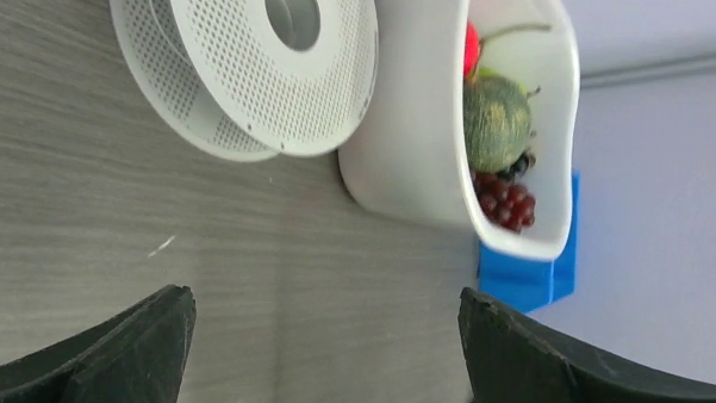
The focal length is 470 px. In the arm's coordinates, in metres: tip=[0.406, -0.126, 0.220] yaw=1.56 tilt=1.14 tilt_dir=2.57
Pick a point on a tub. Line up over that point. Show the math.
Tub: pixel (418, 128)
Where the gripper would land: (75, 270)
Error right in the image ≈ 0.218 m
Error up in the image ≈ 0.107 m
Image right, in the arm's axes = (cos(yaw), sin(yaw)) = (cos(1.56), sin(1.56)) = (0.011, 1.000)
Image up, in the arm's axes = (-sin(yaw), cos(yaw)) = (-1.000, 0.011)
Move = error right × image right + error up × image up = 0.218 × (0.011, 1.000) + 0.107 × (-1.000, 0.011) = (-0.105, 0.219) m
New position = tip + move = (0.406, -0.126) + (-0.105, 0.219) = (0.301, 0.093) m
Distance to move = √((-0.105)² + 0.219²) = 0.243 m
Already lined up (within 0.02 m)? 0.243 ≥ 0.02, so no
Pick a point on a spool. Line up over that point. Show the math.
Spool: pixel (253, 56)
Where the gripper would land: (75, 270)
Error right in the image ≈ 0.077 m
Error up in the image ≈ 0.132 m
Image right, in the arm's axes = (cos(yaw), sin(yaw)) = (cos(1.56), sin(1.56)) = (0.011, 1.000)
Image up, in the arm's axes = (-sin(yaw), cos(yaw)) = (-1.000, 0.011)
Move = error right × image right + error up × image up = 0.077 × (0.011, 1.000) + 0.132 × (-1.000, 0.011) = (-0.131, 0.078) m
New position = tip + move = (0.406, -0.126) + (-0.131, 0.078) = (0.275, -0.048) m
Distance to move = √((-0.131)² + 0.078²) = 0.152 m
Already lined up (within 0.02 m)? 0.152 ≥ 0.02, so no
